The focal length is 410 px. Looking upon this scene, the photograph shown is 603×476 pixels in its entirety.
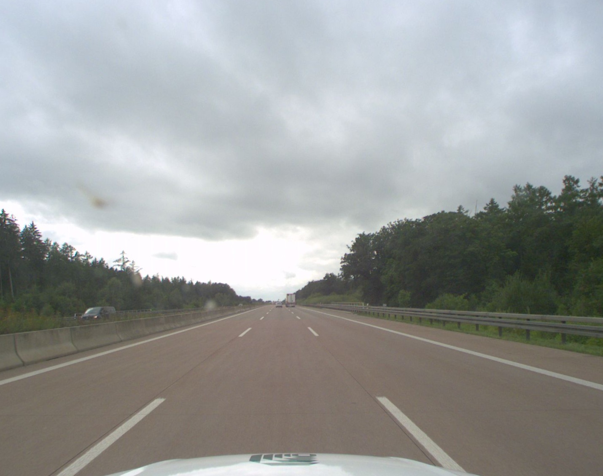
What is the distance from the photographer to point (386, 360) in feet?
33.6

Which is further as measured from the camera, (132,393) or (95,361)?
(95,361)

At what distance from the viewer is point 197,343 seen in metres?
14.7

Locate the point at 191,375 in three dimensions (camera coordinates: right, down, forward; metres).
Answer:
(-2.33, 2.84, 8.11)

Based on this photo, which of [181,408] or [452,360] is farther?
[452,360]

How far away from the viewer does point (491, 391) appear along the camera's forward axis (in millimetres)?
6690

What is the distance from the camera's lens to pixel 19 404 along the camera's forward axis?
227 inches

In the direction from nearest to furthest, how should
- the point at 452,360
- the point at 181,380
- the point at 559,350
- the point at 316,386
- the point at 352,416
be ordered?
the point at 352,416, the point at 316,386, the point at 181,380, the point at 452,360, the point at 559,350

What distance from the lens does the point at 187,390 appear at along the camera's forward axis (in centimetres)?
673

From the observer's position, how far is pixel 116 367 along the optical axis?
9.16m

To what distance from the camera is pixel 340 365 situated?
9474mm

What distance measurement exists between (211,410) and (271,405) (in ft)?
2.89

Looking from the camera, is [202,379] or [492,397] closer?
[492,397]

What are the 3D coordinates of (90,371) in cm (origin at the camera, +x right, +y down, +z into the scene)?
(-493, 304, 887)

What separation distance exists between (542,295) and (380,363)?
2306 inches

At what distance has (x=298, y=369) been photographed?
8984mm

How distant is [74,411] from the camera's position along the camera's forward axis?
5378mm

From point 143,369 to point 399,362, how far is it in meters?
6.19

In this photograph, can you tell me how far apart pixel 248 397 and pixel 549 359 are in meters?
8.09

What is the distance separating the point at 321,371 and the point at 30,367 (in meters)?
7.22

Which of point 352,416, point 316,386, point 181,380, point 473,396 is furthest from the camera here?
point 181,380

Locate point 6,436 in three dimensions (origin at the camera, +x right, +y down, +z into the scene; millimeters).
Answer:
(-3478, 2283, 4327)

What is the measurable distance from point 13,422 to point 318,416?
397 centimetres
